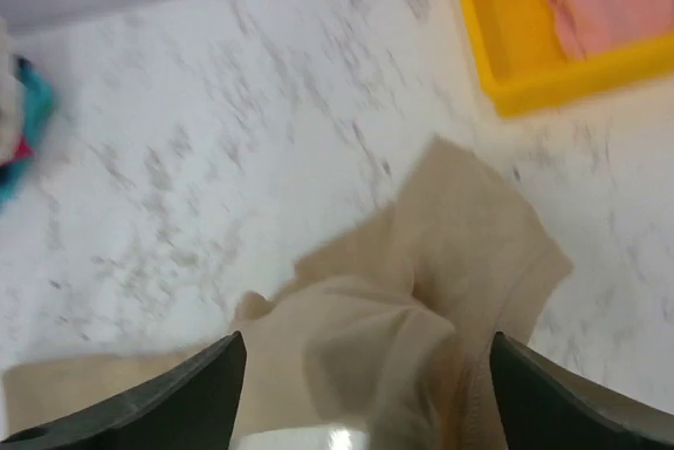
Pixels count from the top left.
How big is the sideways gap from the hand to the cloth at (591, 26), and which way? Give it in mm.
197 mm to the right
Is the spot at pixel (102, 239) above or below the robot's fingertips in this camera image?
above
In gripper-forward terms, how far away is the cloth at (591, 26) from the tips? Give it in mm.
around 348 mm
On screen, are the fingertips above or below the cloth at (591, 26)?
below
